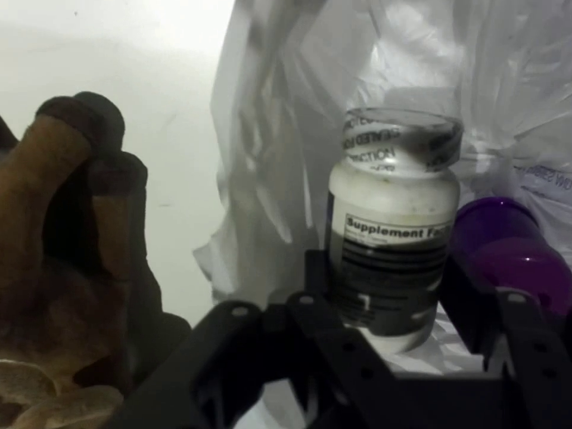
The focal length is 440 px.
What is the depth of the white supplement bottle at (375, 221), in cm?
15.1
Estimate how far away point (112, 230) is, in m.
0.232
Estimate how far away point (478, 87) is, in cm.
19.1
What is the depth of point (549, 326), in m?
0.109
